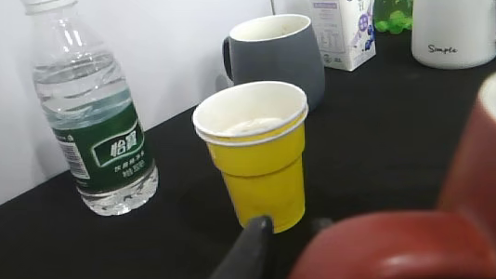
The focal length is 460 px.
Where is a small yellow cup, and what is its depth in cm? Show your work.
Pixel: (255, 153)
Endpoints: (209, 154), (302, 158)
Span in pixels = √((302 − 209)² + (158 − 154)²) = 93 px
Actual span ≈ 5.9 cm
Distance = focal length × actual span ÷ span in pixels = 460 × 5.9 ÷ 93 = 29.2 cm
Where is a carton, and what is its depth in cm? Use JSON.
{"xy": [342, 17], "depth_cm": 50.6}
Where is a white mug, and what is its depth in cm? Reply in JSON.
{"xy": [457, 17], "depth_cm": 46.3}
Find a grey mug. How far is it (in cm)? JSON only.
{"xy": [274, 59], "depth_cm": 41.5}
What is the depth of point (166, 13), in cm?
46.6
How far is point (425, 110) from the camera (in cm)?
41.6
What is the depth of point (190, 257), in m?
0.294
